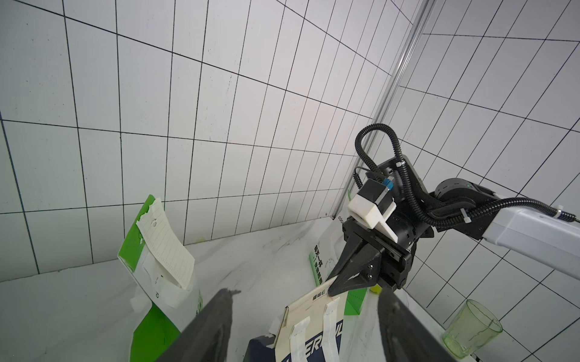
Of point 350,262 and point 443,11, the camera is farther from point 443,11.
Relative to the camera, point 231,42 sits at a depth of 17.0 inches.
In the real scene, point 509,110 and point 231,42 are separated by 29.2 inches, point to point.
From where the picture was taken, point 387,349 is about 3.2 inches away.
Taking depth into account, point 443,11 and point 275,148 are 27.4 inches apart.
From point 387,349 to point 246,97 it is 20.8 inches.
